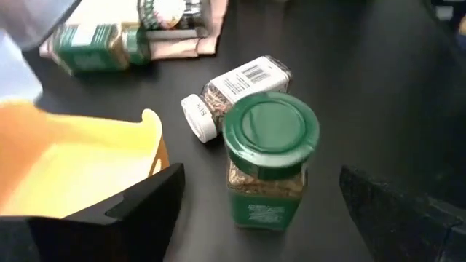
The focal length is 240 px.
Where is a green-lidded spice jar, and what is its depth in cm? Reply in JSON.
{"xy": [271, 124], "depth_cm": 11.0}
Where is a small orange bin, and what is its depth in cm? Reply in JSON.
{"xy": [75, 159], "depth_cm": 22.4}
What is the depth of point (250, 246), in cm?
17.8
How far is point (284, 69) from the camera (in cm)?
23.2
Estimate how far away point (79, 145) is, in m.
0.228
